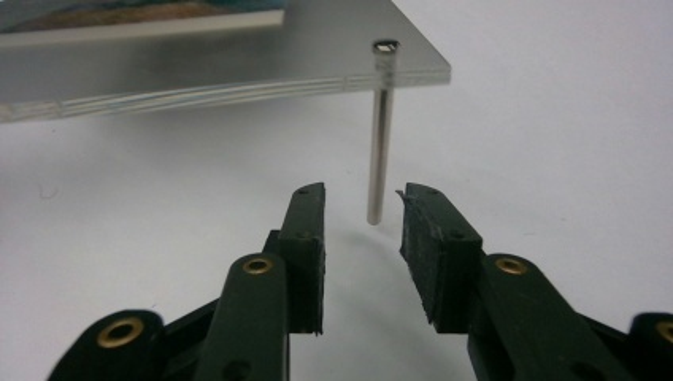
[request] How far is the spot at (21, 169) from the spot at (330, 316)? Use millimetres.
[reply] ~195 mm
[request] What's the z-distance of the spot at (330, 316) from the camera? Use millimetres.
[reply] ~130 mm
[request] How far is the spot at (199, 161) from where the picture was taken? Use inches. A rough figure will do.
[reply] ~7 in
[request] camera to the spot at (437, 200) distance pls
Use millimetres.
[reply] ~90 mm
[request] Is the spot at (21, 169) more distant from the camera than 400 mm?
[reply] no
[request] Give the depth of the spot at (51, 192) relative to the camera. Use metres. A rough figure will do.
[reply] ~0.18 m
